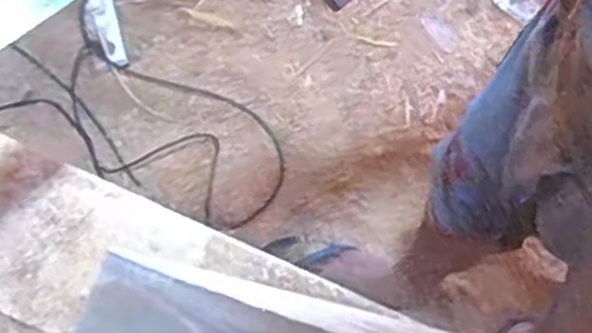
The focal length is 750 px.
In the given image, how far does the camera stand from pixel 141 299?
1.651 feet

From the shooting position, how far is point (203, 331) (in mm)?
499

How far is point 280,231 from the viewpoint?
1.42 m

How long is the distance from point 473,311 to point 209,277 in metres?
0.90

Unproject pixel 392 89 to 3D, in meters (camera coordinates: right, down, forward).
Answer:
(0.196, -0.156, 1.483)

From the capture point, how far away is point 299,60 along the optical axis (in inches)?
59.42

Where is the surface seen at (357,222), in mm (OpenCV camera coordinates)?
(119, 104, 1410)

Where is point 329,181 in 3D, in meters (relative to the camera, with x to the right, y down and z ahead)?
(0.069, 0.027, 1.442)

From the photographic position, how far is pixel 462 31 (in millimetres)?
1524

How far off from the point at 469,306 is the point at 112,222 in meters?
0.89

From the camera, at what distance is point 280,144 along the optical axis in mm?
1463

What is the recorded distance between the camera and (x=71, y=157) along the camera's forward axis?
4.613 ft

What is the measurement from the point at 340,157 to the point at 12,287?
94.5 cm

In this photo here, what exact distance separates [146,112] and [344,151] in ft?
1.24

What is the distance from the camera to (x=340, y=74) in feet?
4.89

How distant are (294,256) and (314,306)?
893mm

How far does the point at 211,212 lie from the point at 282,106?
0.24 meters

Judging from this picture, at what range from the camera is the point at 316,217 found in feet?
4.67
